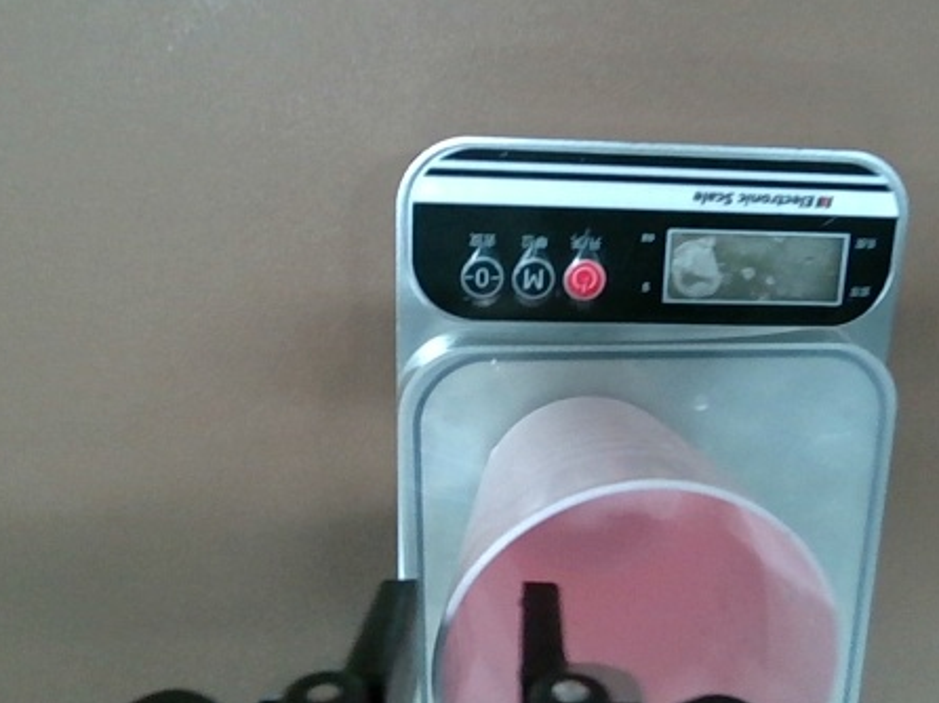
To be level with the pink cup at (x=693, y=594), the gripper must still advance 5cm.
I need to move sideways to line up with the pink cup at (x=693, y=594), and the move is 6cm right.
